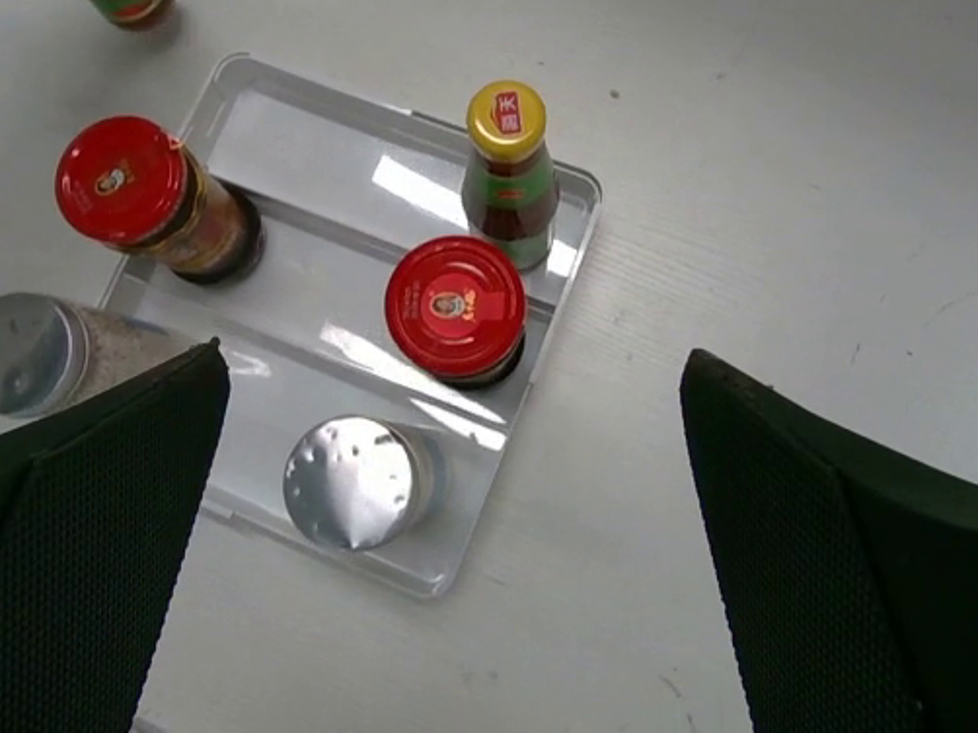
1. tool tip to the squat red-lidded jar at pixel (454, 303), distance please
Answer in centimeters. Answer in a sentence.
The Euclidean distance from the gripper fingertips to the squat red-lidded jar at pixel (454, 303) is 20.6 cm.
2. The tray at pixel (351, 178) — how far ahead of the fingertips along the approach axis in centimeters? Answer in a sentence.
In the gripper's forward direction, the gap from the tips to the tray measures 29.5 cm.
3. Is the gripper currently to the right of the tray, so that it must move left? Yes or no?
Yes
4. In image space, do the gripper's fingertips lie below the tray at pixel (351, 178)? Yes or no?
Yes.
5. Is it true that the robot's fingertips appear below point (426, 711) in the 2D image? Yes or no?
No.
